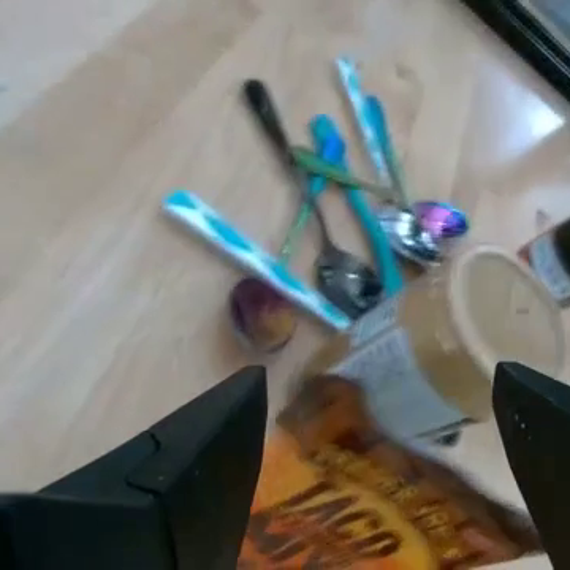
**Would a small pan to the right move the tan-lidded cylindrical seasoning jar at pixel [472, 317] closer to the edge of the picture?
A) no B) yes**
A)

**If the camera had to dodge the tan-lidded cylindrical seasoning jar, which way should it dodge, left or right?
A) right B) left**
B)

